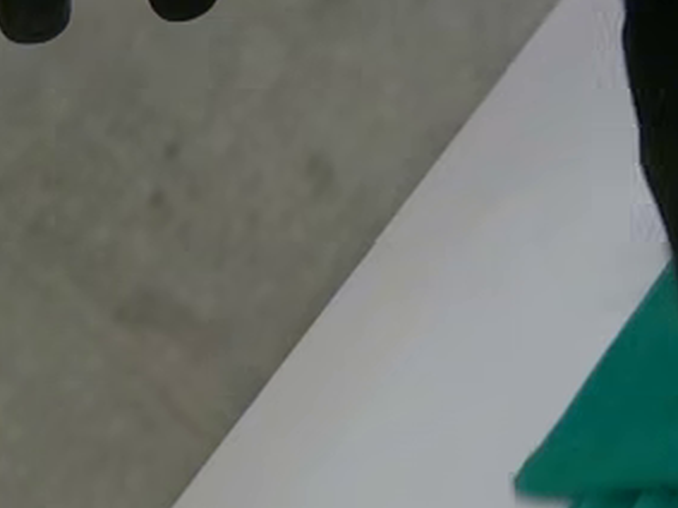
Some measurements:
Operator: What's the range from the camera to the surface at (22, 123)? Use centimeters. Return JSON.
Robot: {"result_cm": 65.3}
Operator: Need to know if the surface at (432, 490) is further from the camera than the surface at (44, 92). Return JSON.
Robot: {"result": false}
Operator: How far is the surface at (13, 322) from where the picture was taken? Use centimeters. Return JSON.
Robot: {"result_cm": 62.2}
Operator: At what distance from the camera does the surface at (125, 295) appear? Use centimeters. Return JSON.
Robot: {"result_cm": 66.5}
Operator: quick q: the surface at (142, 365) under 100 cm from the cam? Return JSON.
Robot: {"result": true}
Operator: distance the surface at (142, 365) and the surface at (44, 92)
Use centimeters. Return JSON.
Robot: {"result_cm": 20.7}
